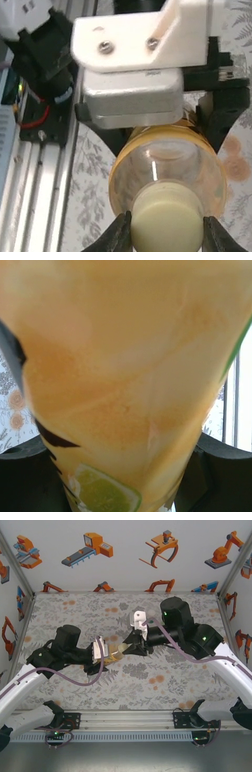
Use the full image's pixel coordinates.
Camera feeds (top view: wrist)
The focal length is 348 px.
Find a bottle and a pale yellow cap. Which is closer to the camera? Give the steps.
Bottle: pixel (121, 180), depth ≈ 17.0 cm
Pale yellow cap: pixel (165, 223), depth ≈ 13.2 cm
Compare the depths: 13.2 < 17.0
Answer: pale yellow cap
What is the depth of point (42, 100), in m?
0.542
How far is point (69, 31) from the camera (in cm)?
44.4
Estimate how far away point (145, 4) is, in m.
0.213
